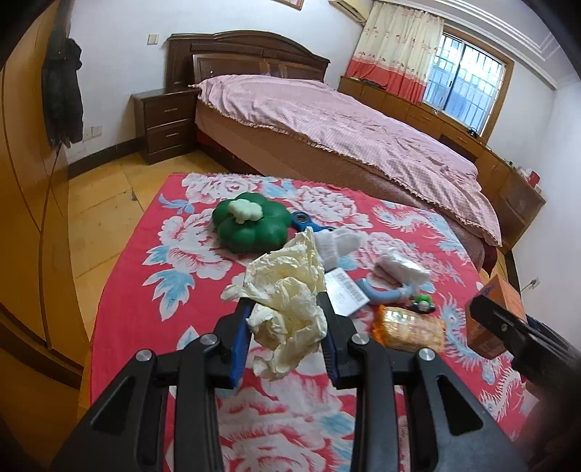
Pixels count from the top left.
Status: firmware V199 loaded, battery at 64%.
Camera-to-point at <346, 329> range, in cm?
Roughly 8.3 cm
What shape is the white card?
Flat and rectangular
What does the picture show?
Black gripper fingers hold something pale and crumpled above a floral cloth scattered with small items, with a bed and a curtained window behind.
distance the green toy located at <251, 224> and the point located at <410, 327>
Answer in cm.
Roughly 19.9 cm
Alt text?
A gripper holds a crumpled cream item over a red floral cloth with assorted objects, in a bedroom.
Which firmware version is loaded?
The loaded firmware version is V199.
